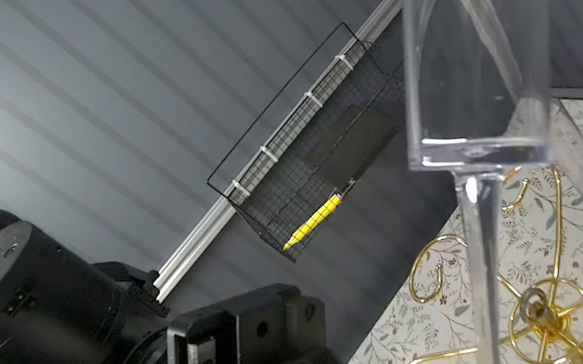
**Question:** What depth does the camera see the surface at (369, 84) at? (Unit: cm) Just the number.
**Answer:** 86

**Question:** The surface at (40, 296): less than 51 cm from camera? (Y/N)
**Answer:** Y

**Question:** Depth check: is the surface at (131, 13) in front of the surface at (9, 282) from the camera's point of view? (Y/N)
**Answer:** N

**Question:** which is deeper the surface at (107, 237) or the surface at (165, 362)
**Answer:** surface at (107, 237)

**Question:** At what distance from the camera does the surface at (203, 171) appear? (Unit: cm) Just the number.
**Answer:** 83

